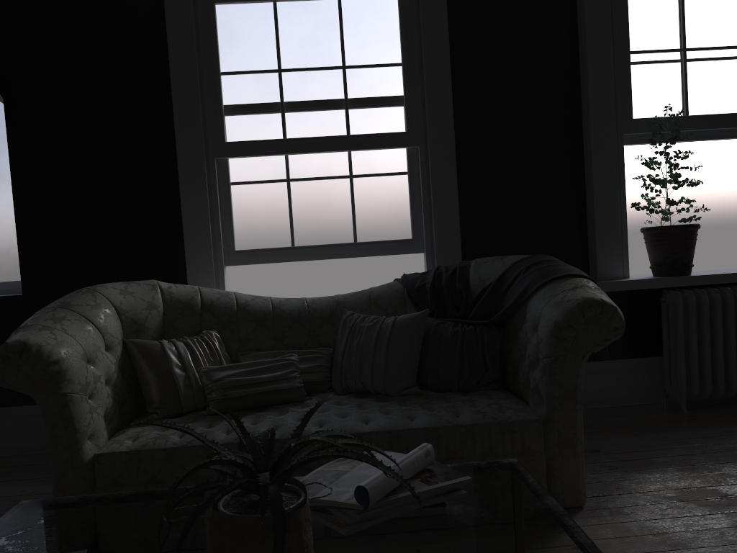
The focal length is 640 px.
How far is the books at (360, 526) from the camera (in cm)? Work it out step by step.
Edge pixels: (311, 511), (419, 511)
Real size ≈ 26.9 cm
Size in the image = 419 - 311 = 108 px
Depth = focal length * real size / size in the image = 640 * 26.9 / 108 = 159.4 cm
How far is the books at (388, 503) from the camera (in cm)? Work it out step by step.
Edge pixels: (318, 519), (464, 491)
Real size ≈ 37.2 cm
Size in the image = sqrt((464 - 318)^2 + (519 - 491)^2) = 149 px
Depth = focal length * real size / size in the image = 640 * 37.2 / 149 = 159.8 cm
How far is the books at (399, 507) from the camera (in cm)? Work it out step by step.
Edge pixels: (318, 520), (465, 493)
Real size ≈ 37.3 cm
Size in the image = sqrt((465 - 318)^2 + (520 - 493)^2) = 149 px
Depth = focal length * real size / size in the image = 640 * 37.3 / 149 = 160.2 cm
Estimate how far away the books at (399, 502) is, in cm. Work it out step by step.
Edge pixels: (346, 513), (465, 491)
Real size ≈ 30.2 cm
Size in the image = sqrt((465 - 346)^2 + (513 - 491)^2) = 121 px
Depth = focal length * real size / size in the image = 640 * 30.2 / 121 = 159.7 cm
